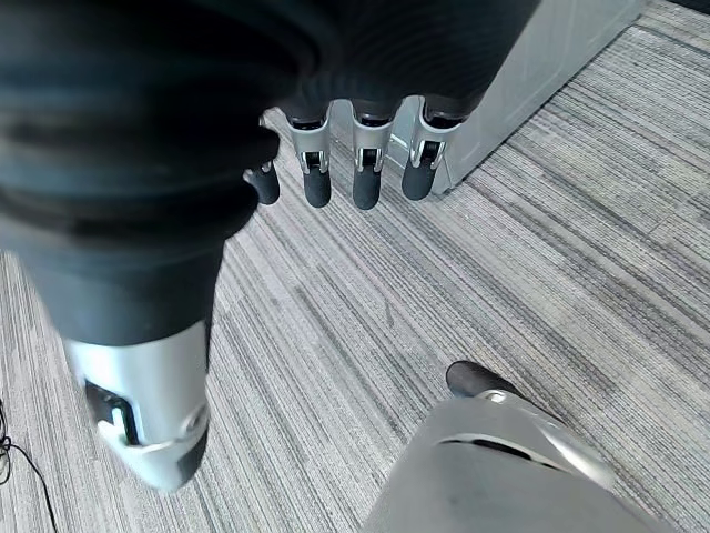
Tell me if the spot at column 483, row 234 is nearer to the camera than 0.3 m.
No
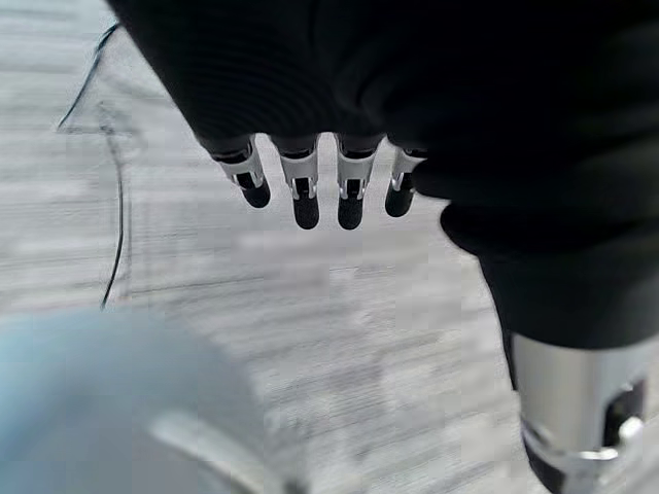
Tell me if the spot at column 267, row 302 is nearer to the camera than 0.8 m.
Yes
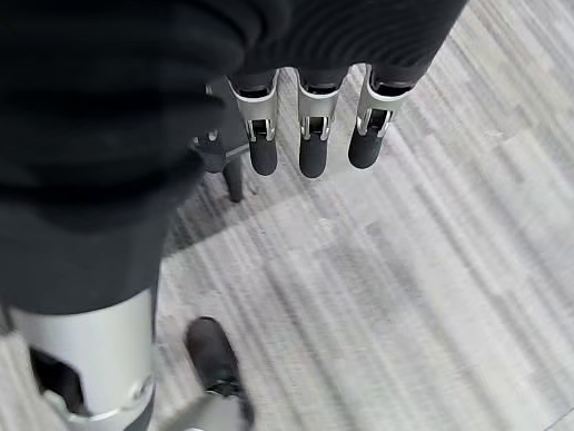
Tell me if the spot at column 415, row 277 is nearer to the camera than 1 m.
Yes
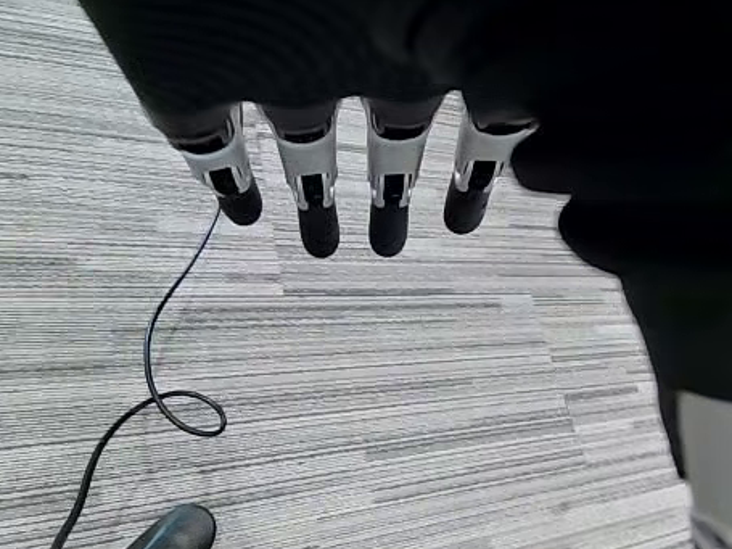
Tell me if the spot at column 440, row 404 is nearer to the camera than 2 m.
Yes
